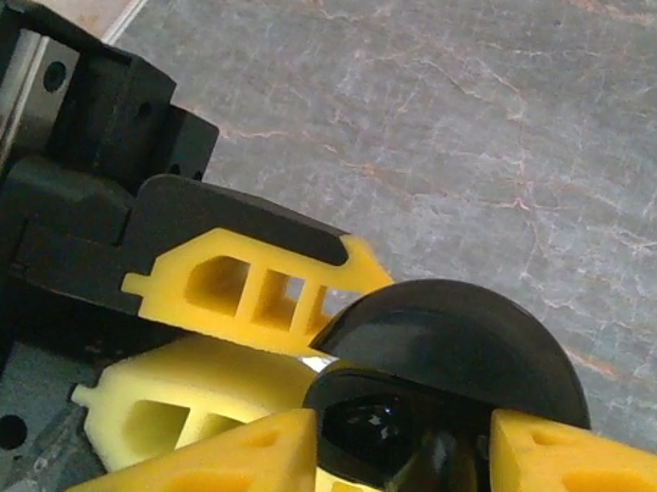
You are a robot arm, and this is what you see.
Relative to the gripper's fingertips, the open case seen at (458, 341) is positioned 0.8 cm right, 1.9 cm up and 0.1 cm forward.
